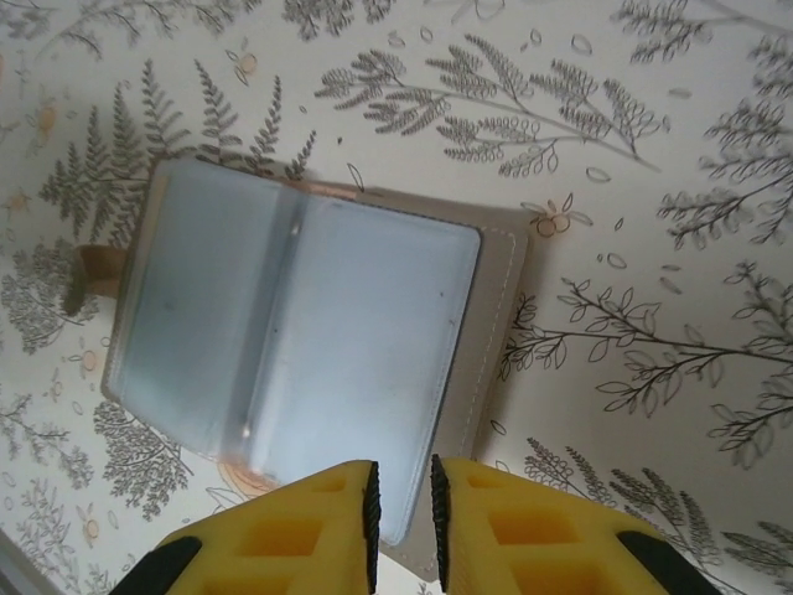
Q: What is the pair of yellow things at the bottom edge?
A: They are the fingers of the gripper.
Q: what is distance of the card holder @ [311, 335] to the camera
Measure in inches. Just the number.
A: 6.0
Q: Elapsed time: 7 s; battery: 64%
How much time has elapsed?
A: 7 seconds
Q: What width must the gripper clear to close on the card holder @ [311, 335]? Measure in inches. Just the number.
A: 3.9
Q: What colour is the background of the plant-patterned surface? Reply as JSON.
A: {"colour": "white"}
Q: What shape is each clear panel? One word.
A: Rectangular
